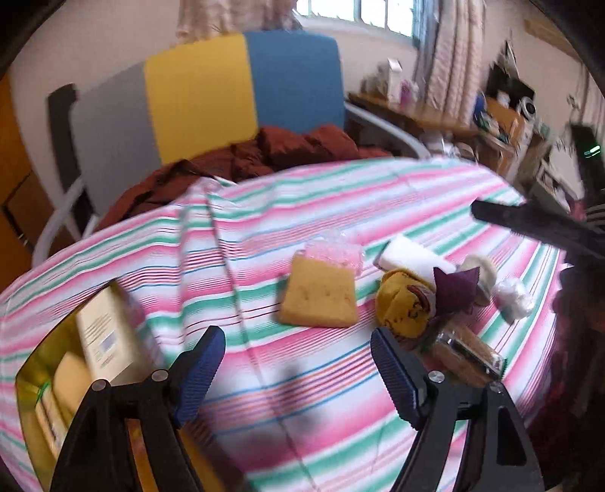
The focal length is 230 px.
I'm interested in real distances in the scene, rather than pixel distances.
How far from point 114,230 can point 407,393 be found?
1.504ft

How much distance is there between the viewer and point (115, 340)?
0.478 ft

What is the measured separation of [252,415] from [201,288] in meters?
0.14

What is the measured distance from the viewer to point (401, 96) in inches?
35.07

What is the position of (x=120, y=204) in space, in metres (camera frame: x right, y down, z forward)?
(-0.482, -0.164, 0.487)

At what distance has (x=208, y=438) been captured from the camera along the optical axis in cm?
14.3

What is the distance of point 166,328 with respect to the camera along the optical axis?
0.21 m

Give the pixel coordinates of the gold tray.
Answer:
[28, 372]

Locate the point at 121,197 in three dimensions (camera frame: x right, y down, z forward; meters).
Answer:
(-0.513, -0.197, 0.519)

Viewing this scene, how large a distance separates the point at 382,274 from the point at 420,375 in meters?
0.20

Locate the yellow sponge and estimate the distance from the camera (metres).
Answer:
[320, 298], 0.205 metres

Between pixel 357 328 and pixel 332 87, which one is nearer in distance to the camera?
pixel 357 328

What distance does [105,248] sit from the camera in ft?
0.95

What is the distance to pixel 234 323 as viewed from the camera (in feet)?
0.71

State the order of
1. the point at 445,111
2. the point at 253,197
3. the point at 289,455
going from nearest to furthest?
the point at 289,455 → the point at 253,197 → the point at 445,111

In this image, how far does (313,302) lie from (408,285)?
0.09 metres

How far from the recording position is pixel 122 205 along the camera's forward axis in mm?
477

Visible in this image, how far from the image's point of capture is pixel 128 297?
18.3cm
